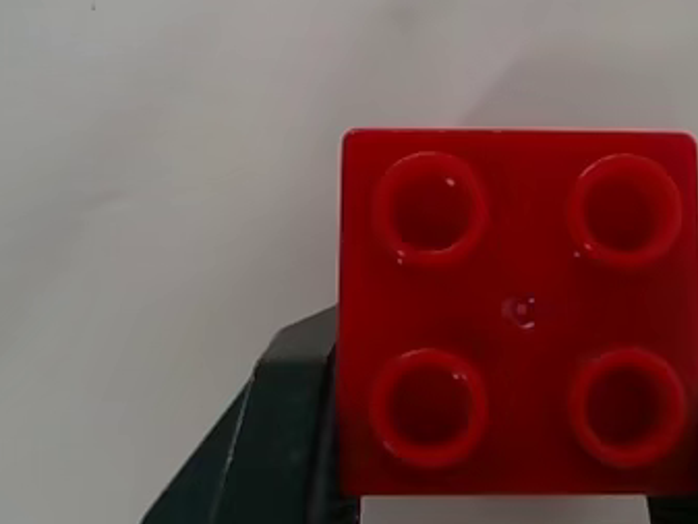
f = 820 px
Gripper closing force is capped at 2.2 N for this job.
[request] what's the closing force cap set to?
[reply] 2.2 N
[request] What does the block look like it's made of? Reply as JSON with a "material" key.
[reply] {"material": "plastic"}
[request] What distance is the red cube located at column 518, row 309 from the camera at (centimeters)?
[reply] 7.1 centimetres
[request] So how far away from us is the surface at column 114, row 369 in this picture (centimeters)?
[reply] 11.9 centimetres
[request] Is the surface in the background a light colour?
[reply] Yes, the background surface is pale grey or off-white.
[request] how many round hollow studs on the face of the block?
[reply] Four studs
